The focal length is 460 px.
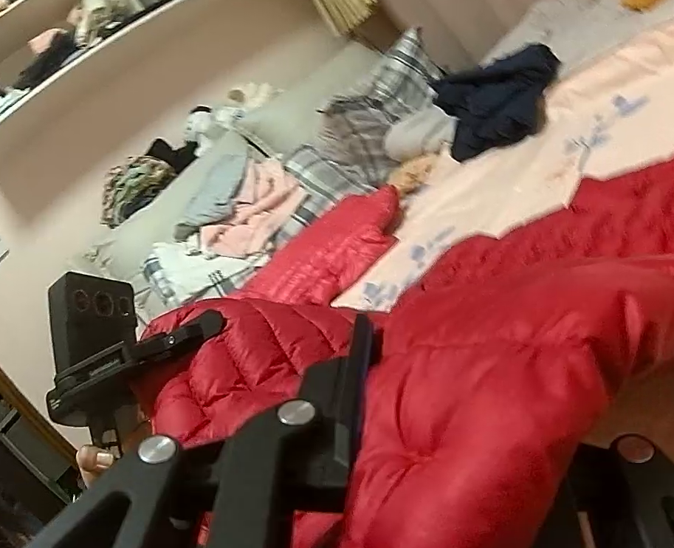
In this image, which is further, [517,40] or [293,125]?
[293,125]

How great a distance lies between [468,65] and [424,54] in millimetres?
323

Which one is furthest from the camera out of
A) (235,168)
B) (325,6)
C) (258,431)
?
(325,6)

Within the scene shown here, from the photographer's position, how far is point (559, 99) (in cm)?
79.2

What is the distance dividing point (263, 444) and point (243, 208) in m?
1.200

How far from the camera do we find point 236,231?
1.216 m

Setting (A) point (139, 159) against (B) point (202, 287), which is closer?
(B) point (202, 287)

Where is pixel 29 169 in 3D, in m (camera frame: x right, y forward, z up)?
(-1.251, 1.487, 0.360)

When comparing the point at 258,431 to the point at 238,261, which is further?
the point at 238,261

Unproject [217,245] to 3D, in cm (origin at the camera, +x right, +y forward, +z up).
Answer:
(-32.6, 120.6, 7.1)

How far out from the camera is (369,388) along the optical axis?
92 mm

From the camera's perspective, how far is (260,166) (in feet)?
4.315

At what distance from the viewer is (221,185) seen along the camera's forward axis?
1.285m

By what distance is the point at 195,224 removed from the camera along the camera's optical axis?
1.231 metres

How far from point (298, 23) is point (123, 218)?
1197mm

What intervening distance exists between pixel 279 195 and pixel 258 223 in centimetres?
10.2

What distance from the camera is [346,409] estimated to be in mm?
88

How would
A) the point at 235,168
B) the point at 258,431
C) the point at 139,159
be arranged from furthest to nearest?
1. the point at 139,159
2. the point at 235,168
3. the point at 258,431

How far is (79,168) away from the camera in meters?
1.569

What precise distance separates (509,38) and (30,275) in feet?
6.550

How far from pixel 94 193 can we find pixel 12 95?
1.723ft

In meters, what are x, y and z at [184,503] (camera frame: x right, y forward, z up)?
(-0.029, 0.073, -0.043)

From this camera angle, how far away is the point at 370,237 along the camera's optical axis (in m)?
0.953
